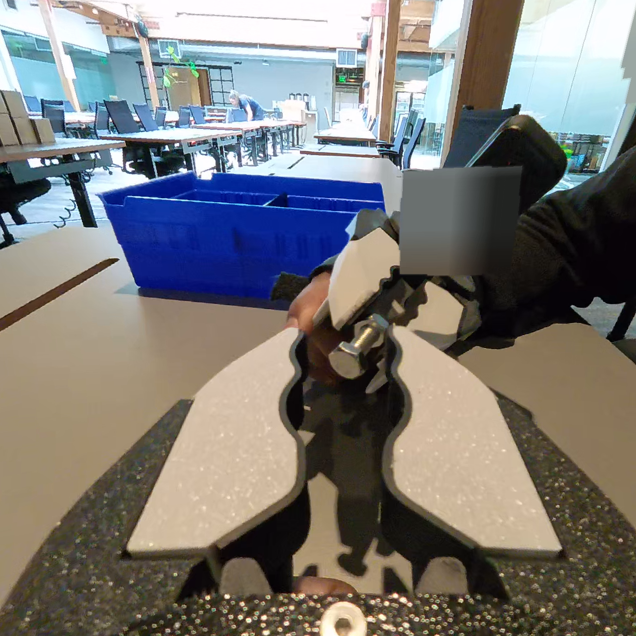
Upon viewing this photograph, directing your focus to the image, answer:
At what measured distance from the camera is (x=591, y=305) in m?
1.96

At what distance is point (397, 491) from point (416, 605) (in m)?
0.02

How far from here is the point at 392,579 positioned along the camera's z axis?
0.530 ft

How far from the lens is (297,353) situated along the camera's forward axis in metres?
0.12

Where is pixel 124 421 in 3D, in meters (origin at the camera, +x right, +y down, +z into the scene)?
(-0.129, 0.071, 0.263)

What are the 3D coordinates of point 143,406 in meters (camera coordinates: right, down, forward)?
(-0.123, 0.065, 0.278)

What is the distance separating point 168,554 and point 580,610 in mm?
63

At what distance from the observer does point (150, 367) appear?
1.057 feet

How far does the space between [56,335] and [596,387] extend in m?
0.47

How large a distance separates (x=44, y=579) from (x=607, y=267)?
0.47 meters

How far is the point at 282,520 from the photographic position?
0.07 meters

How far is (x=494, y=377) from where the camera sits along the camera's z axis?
31.0cm

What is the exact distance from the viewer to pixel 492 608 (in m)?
0.05

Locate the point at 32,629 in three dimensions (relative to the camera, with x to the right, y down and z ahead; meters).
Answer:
(-0.039, 0.043, 0.051)

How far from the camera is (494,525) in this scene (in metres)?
0.06

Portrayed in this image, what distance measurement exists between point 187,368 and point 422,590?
0.30 meters

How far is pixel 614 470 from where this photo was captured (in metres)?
0.22
